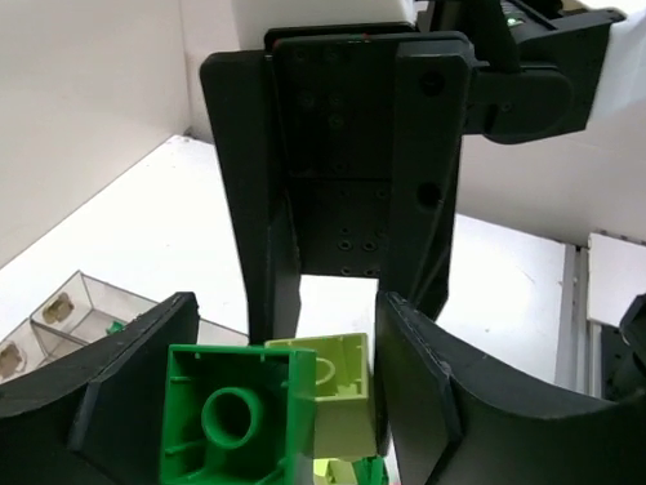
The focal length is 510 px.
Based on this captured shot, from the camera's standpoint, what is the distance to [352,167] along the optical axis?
175 mm

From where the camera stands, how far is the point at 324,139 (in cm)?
17.1

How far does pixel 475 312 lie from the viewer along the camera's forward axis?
2.157ft

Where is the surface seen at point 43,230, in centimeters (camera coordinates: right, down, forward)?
(-39.7, -1.7, 69.7)

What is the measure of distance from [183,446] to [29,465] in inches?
2.29

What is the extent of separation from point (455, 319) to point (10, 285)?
0.573m

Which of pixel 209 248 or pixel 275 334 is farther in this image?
pixel 209 248

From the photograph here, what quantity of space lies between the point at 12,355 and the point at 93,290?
11.4 cm

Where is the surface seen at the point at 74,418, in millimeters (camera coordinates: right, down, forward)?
(-36, 25, 70)

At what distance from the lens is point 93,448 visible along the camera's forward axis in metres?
0.076

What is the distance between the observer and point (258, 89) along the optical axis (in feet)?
0.513

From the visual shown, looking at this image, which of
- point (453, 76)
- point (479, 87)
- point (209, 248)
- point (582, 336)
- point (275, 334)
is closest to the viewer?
point (453, 76)

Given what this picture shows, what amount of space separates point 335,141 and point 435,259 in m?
0.057

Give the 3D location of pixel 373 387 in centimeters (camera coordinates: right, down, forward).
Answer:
(1.4, 4.0, 14.0)

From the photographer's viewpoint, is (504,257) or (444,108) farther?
(504,257)

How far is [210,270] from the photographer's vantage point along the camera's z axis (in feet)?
2.233

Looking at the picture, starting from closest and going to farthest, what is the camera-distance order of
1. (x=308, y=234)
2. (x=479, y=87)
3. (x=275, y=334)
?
(x=275, y=334) → (x=308, y=234) → (x=479, y=87)

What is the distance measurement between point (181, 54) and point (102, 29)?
200 millimetres

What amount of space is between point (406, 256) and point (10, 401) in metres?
0.115

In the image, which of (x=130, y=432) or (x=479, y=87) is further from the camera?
(x=479, y=87)

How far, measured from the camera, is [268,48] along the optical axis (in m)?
0.166

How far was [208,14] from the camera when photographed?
82.1cm

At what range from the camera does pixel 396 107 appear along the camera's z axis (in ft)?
0.497
